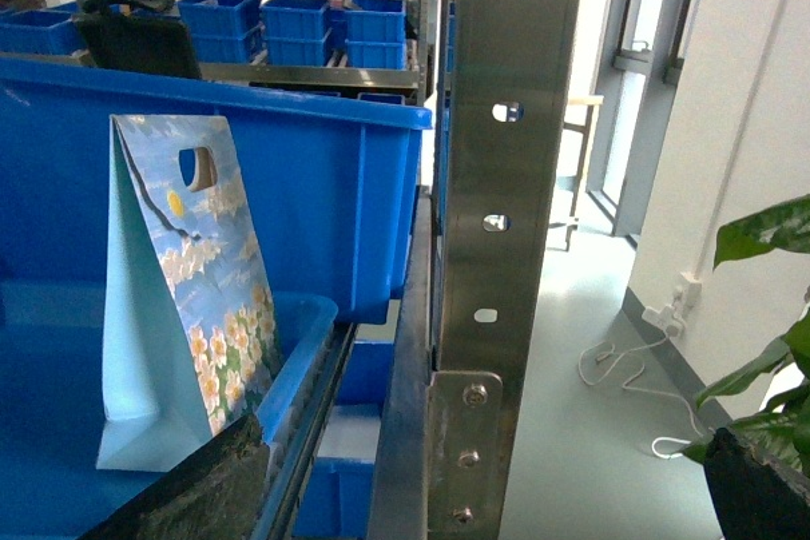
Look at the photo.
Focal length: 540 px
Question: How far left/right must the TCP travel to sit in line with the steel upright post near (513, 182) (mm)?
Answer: 22 millimetres right

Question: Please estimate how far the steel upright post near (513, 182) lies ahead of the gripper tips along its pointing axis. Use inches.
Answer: 6.1 inches

